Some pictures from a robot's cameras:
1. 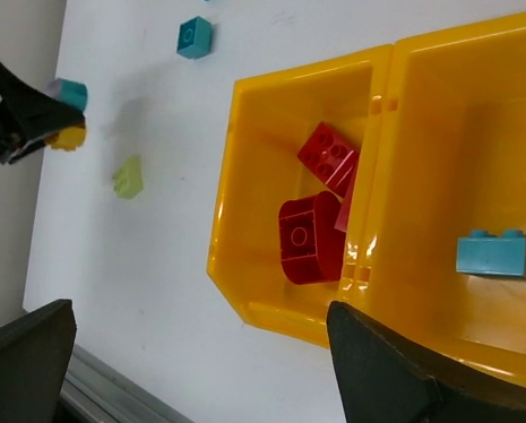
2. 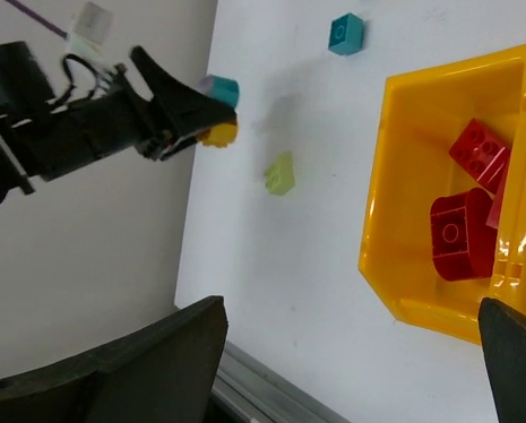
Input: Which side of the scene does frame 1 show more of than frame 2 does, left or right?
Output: right
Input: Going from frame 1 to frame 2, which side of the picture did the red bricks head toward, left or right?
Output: right
